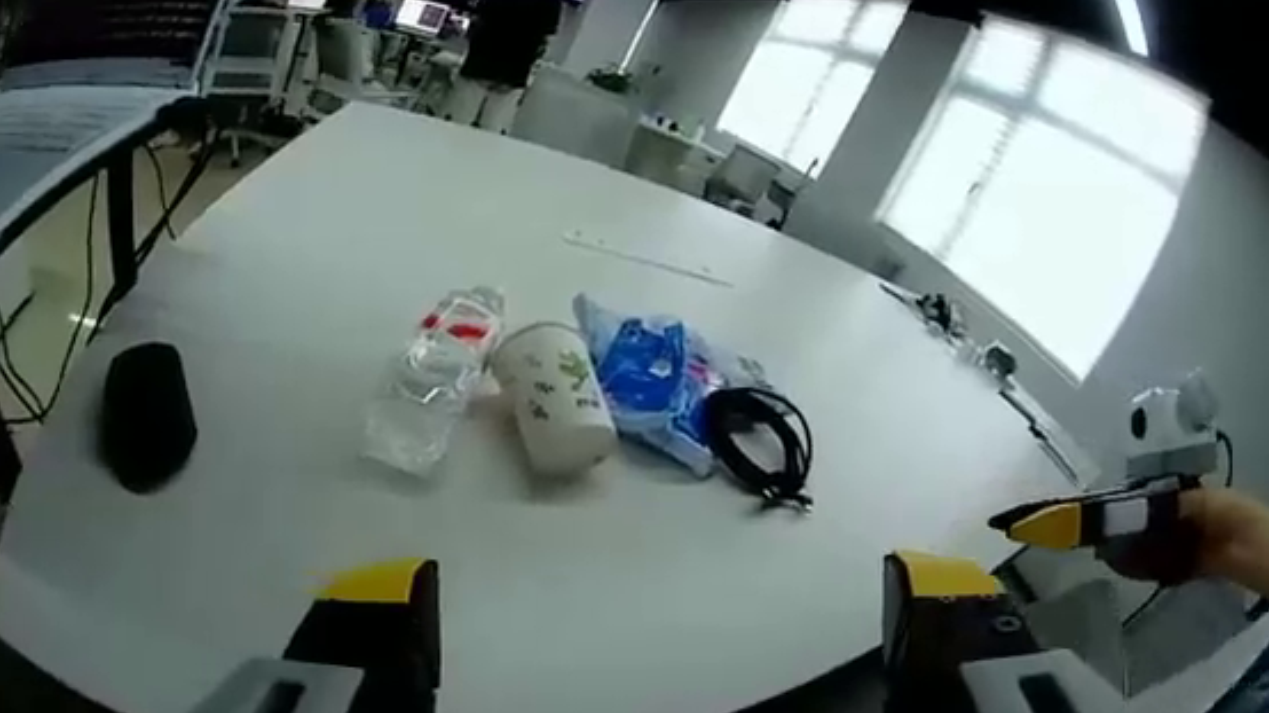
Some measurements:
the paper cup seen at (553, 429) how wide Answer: 5.5 centimetres
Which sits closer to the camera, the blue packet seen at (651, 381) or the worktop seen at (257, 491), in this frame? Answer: The worktop
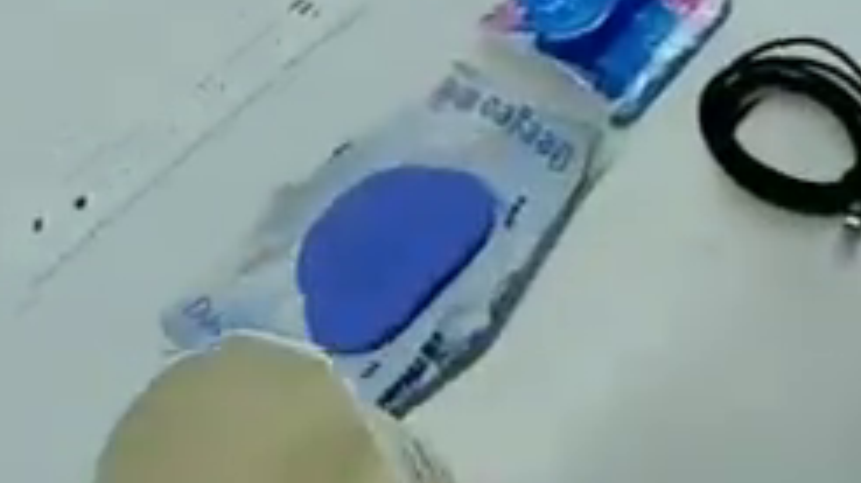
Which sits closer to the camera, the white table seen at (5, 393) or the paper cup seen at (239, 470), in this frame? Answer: The paper cup
